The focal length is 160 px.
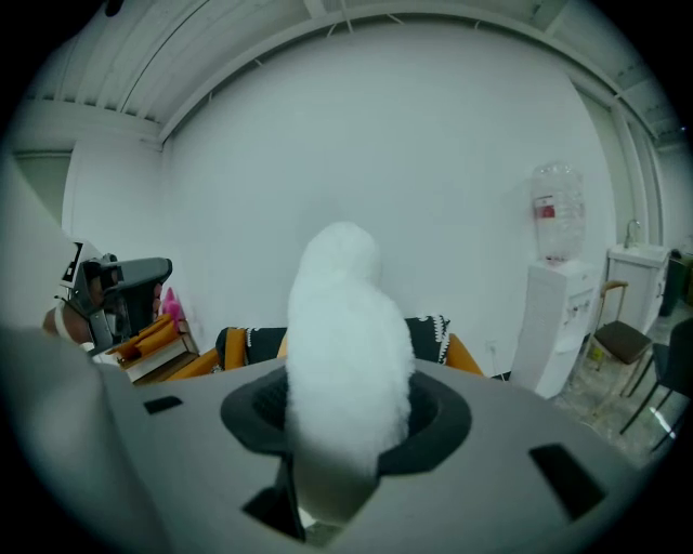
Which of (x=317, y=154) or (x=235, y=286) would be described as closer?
(x=317, y=154)

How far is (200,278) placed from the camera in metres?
1.087

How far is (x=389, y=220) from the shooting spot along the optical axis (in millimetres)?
721

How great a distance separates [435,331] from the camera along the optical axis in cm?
69.5

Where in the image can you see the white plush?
(344, 347)

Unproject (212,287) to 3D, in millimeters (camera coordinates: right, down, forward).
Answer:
(-1039, 101, 1067)

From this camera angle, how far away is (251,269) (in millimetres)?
946

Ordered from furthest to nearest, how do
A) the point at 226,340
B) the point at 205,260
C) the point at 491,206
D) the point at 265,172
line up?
the point at 205,260
the point at 226,340
the point at 265,172
the point at 491,206

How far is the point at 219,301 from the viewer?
1078 millimetres

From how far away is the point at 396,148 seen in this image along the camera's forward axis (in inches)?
25.24

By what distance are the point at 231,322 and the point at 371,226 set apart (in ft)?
4.033

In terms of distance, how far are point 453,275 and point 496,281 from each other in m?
0.253

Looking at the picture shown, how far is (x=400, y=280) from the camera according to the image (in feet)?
2.504

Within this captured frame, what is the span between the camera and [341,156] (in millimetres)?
704

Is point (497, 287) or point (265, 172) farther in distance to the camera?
point (265, 172)

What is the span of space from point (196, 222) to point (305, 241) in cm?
102.3

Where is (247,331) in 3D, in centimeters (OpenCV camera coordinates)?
(-68.5, 39.9, 100.4)

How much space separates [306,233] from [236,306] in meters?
0.771
